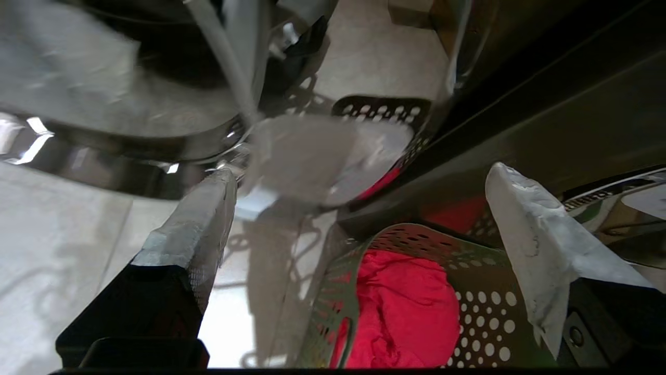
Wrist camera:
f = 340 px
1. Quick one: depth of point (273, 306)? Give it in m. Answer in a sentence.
The camera is 0.669 metres from point (273, 306).
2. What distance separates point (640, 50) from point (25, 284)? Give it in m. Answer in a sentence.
That's roughly 0.832 metres.
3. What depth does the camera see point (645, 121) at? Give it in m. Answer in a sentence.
I'd say 0.187 metres.
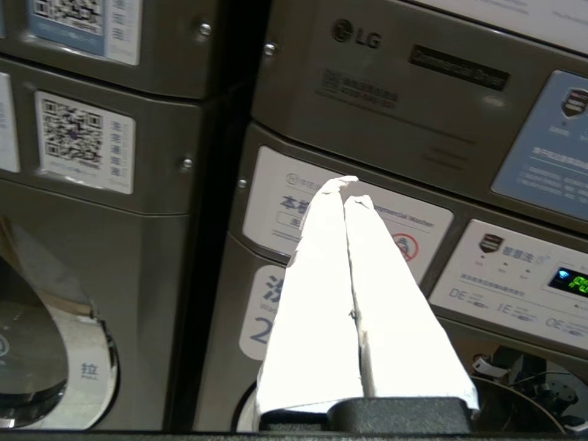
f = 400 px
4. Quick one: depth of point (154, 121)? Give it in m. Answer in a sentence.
The camera is 0.377 metres from point (154, 121).
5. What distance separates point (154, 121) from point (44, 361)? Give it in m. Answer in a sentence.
That's roughly 0.395 metres.
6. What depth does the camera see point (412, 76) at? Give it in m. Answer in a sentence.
I'd say 0.333 metres.
